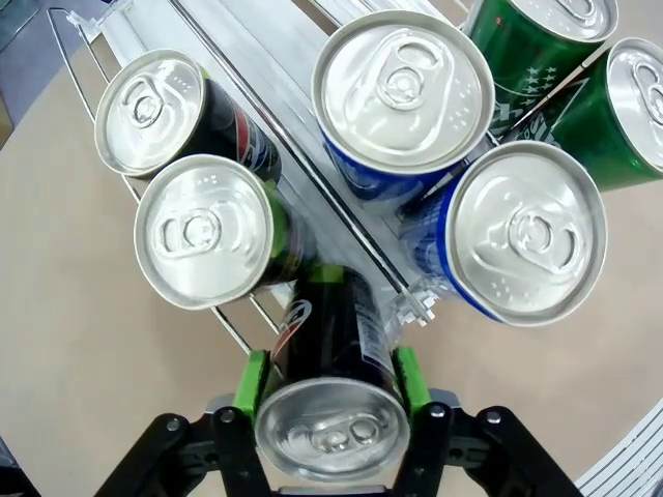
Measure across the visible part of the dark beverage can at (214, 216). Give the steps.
True size ≈ 4.8 cm
Edge pixels: (193, 155), (242, 295)
Size in pixels = √((242 − 193)² + (295 − 155)²) = 148 px
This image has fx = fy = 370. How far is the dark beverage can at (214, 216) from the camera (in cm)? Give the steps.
Depth = focal length × true size ÷ size in pixels = 370 × 4.8 ÷ 148 = 12.0 cm
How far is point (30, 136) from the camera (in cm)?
26.8
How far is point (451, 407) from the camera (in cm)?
10.8
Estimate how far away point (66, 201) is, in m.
0.264
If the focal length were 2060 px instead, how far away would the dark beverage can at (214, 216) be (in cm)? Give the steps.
Depth = focal length × true size ÷ size in pixels = 2060 × 4.8 ÷ 148 = 66.8 cm
